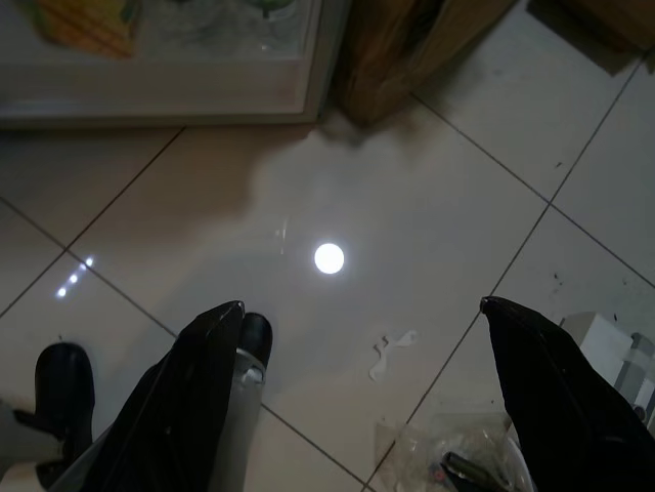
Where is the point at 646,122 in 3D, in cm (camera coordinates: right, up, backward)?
(65.1, 23.6, -82.8)

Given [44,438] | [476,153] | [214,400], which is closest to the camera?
[214,400]

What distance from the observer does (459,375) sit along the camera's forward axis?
2.098 feet

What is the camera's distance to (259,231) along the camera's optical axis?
638 millimetres

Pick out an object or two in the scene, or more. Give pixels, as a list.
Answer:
- pale floor tiles [409, 205]

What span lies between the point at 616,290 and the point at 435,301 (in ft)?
1.109

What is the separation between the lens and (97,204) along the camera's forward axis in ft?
2.009

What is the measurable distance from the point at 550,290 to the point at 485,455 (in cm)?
29.0

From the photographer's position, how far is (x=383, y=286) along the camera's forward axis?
2.151ft

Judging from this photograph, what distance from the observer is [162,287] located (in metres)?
0.593

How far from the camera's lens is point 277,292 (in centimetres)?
63.1

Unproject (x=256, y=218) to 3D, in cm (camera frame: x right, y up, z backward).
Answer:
(-10.5, 3.2, -64.0)

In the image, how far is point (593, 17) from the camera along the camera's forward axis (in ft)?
2.813

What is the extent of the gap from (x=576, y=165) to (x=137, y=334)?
2.667ft

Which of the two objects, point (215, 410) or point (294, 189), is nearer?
point (215, 410)

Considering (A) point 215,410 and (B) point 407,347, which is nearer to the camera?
(A) point 215,410

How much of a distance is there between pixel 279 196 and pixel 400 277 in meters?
0.232

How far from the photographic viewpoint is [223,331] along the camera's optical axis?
3.87 inches
